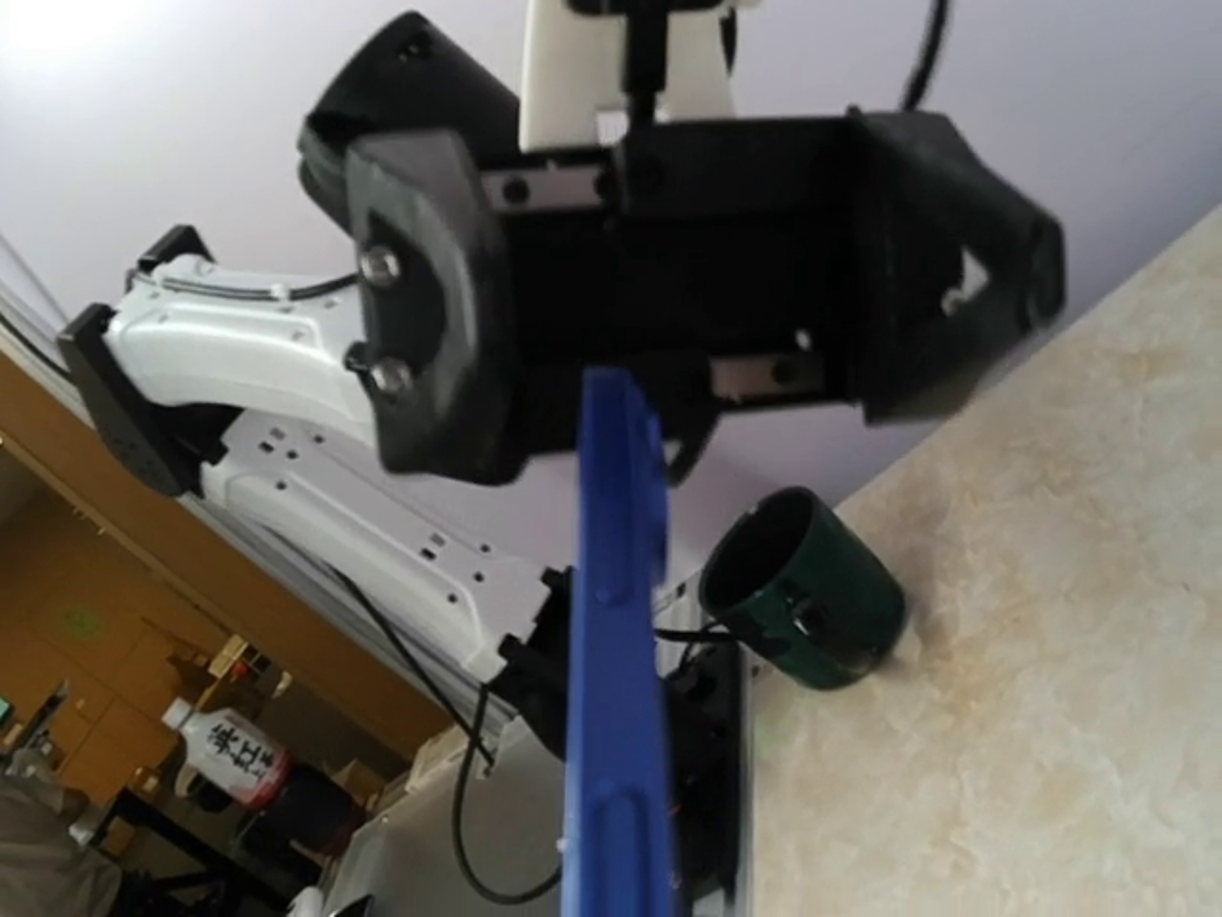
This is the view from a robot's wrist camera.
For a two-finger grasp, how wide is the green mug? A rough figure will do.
11cm

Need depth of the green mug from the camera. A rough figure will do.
49cm

